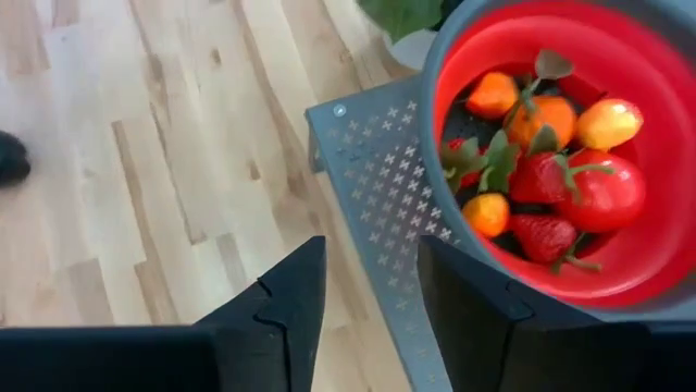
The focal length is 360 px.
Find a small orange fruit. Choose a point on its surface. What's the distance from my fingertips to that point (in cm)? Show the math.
Where the fingertips would meet: at (380, 254), depth: about 10.9 cm
Small orange fruit: at (486, 208), depth: about 22.2 cm
Ahead = object depth - fingertip depth = 22.2 - 10.9 = 11.3 cm
Right of the fingertips: about 7.7 cm
Down from the fingertips: about -1.0 cm
Straight-line distance = sqrt(ahead^2 + right^2 + down^2) = sqrt(11.3^2 + 7.7^2 + (-1.0)^2) = 13.7 cm
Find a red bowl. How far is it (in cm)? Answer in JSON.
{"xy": [629, 64], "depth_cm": 23.1}
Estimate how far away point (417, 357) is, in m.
0.230
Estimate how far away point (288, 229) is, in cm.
37.2
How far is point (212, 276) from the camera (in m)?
0.355
